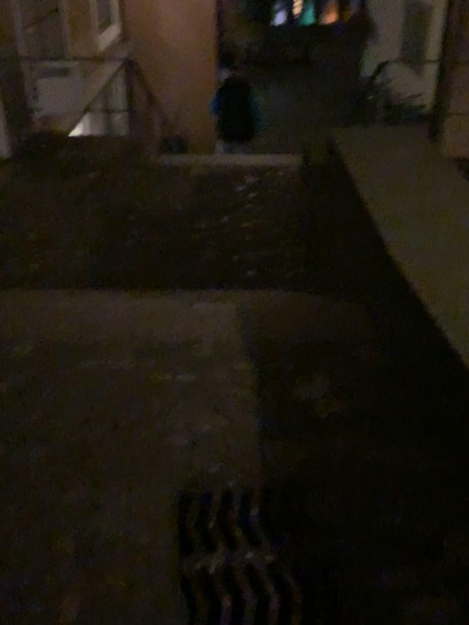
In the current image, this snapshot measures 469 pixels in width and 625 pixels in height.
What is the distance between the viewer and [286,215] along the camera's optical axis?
16.0 feet

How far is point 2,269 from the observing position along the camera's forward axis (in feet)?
13.5

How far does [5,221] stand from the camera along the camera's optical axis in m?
4.83

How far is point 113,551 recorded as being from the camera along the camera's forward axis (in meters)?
1.63

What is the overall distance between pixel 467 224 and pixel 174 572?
1.63 meters

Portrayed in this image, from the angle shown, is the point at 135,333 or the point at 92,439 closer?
the point at 92,439

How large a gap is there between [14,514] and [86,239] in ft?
9.93

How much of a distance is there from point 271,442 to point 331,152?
1673mm

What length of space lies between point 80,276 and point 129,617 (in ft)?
9.35

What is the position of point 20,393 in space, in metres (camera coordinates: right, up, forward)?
(-0.70, -0.26, 2.13)

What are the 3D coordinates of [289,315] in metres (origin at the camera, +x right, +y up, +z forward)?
(0.22, -0.01, 2.55)

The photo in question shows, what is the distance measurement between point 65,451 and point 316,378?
0.84 meters

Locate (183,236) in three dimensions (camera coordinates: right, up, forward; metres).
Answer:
(-0.36, 0.54, 4.58)

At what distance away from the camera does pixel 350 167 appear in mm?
2879

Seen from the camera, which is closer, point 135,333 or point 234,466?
point 234,466

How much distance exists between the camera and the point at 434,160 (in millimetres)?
3012

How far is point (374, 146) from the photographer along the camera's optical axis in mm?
3132

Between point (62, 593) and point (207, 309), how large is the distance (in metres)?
1.27

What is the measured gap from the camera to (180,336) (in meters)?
2.42

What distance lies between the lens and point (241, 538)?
1703 millimetres
